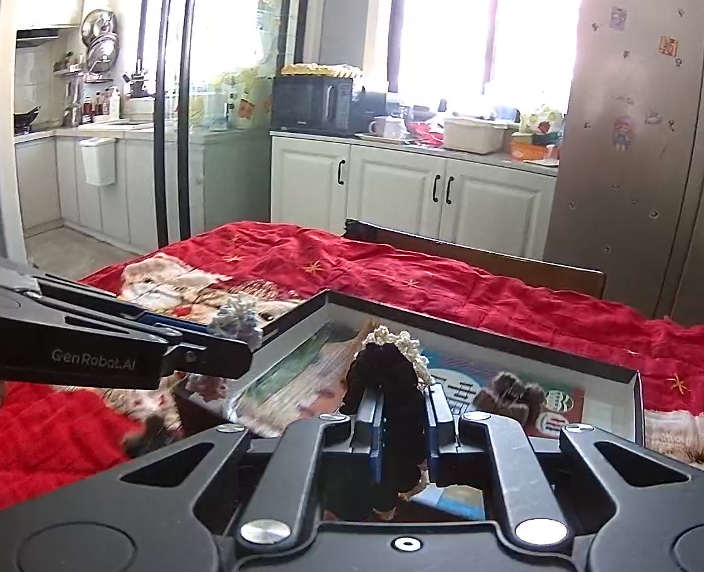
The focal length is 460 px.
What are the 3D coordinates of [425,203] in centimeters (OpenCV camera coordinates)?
(29.9, -34.0, 190.6)

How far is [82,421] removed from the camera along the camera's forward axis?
327 millimetres

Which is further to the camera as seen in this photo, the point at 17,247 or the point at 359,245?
the point at 17,247

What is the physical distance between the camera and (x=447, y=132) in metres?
1.857

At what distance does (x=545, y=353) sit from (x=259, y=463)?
364 mm

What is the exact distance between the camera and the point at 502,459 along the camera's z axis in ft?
0.244

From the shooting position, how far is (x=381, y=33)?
85.73 inches

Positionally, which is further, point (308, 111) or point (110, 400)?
point (308, 111)

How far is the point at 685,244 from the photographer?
111.6cm

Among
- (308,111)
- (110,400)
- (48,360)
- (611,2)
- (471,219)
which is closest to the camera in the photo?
(48,360)

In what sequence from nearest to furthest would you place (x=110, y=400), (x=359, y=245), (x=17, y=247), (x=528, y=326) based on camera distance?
1. (x=110, y=400)
2. (x=528, y=326)
3. (x=359, y=245)
4. (x=17, y=247)

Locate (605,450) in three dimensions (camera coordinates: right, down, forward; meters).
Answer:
(0.047, 0.032, 0.076)

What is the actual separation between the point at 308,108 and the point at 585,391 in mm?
1971

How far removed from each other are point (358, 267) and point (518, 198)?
4.148 ft

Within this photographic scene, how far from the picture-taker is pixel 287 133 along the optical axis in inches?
83.95

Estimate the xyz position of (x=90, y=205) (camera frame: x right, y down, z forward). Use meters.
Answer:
(-1.882, -0.557, 2.952)

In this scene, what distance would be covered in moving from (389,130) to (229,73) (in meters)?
0.807

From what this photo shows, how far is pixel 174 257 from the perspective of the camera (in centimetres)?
64.3

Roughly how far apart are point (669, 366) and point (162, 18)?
1975 millimetres

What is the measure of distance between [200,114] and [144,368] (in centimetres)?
205.6

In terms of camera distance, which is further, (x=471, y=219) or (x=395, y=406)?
(x=471, y=219)

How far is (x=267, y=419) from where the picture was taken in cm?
34.7

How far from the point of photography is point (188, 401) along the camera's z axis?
310 mm
